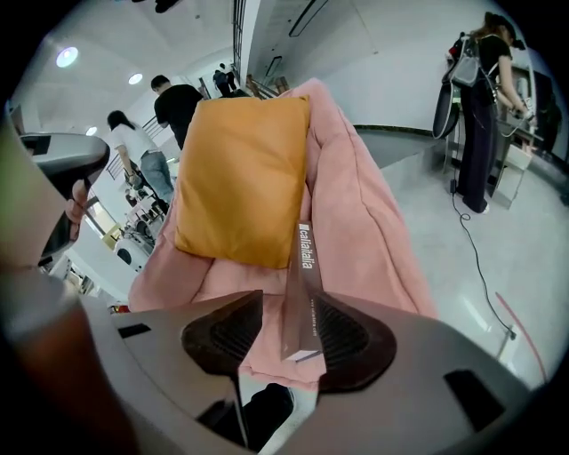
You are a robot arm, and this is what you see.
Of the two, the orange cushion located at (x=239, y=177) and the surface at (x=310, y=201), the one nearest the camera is the orange cushion located at (x=239, y=177).
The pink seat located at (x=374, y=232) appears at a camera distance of 12.3 cm.
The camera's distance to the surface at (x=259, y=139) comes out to 27.8 cm.
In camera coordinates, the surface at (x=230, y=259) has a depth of 35.6 cm.
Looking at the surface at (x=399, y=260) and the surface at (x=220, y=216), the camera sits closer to the surface at (x=399, y=260).
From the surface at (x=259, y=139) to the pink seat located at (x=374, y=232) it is 30.1 cm.
